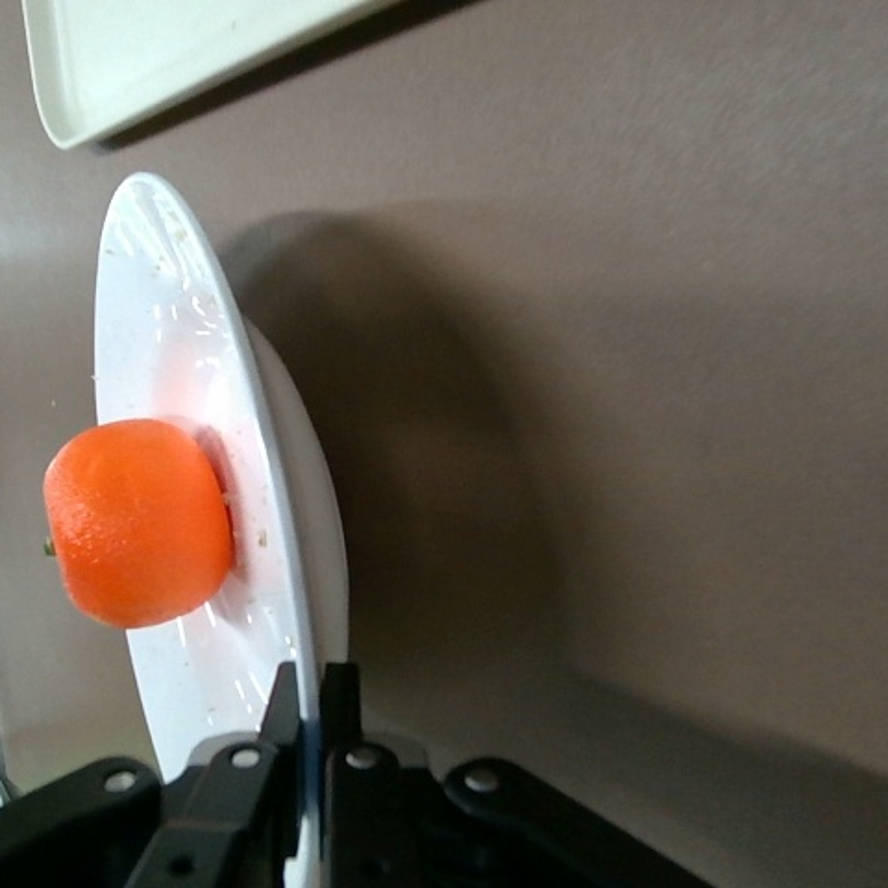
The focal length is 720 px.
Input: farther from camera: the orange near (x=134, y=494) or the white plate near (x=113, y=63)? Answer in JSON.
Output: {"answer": "white plate"}
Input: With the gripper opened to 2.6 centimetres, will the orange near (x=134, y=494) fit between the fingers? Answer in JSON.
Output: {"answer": false}
